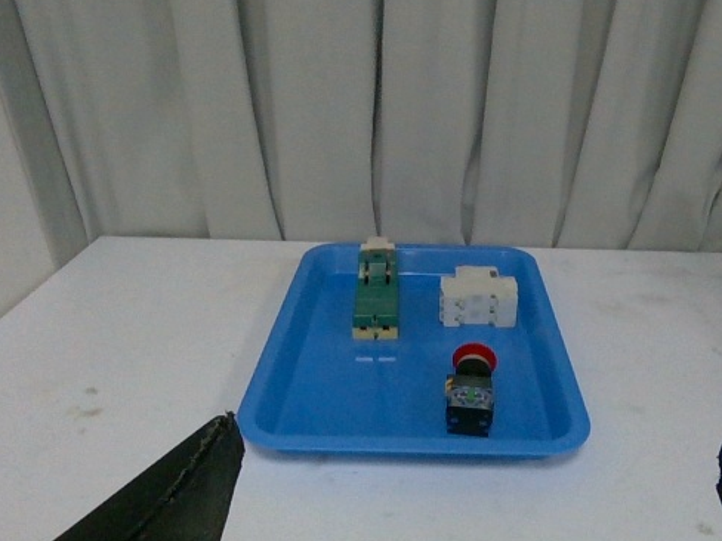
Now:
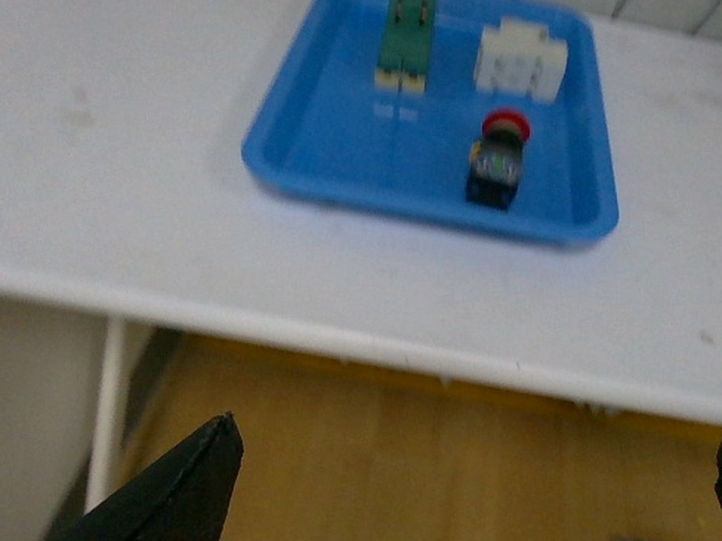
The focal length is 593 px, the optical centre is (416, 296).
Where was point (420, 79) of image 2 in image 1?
[393, 329]
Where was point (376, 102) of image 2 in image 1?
[356, 356]
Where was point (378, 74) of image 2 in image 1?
[355, 331]
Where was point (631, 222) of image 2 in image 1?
[605, 425]
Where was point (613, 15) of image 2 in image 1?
[552, 246]
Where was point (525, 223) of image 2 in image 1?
[504, 446]
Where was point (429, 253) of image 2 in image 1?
[421, 489]
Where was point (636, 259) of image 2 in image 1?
[619, 460]
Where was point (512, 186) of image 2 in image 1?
[488, 413]
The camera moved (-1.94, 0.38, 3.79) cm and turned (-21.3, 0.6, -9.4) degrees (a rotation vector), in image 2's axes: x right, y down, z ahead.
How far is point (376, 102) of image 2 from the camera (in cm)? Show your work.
In image 1: (356, 356)
Lens distortion: small
With the camera's turn undone = (356, 356) rotated by (21.3, -0.6, 9.4) degrees = (357, 120)
Shift in x = 357 - 376 = -19 px
Pixels from centre = 357 - 416 = -59 px
Depth = (focal length * move right - pixels from centre * move ahead) / shift = (593 * (-1.94) - (-59) * 3.79) / (-19) = (-1150.42 - (-223.61)) / (-19) = -926.81 / (-19) = 48.8 cm
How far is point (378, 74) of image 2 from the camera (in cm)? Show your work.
In image 1: (355, 331)
Lens distortion: small
With the camera's turn undone = (355, 331) rotated by (21.3, -0.6, 9.4) degrees = (359, 93)
Shift in x = 359 - 378 = -19 px
Pixels from centre = 359 - 416 = -57 px
Depth = (focal length * move right - pixels from centre * move ahead) / shift = (593 * (-1.94) - (-57) * 3.79) / (-19) = (-1150.42 - (-216.03)) / (-19) = -934.39 / (-19) = 49.2 cm
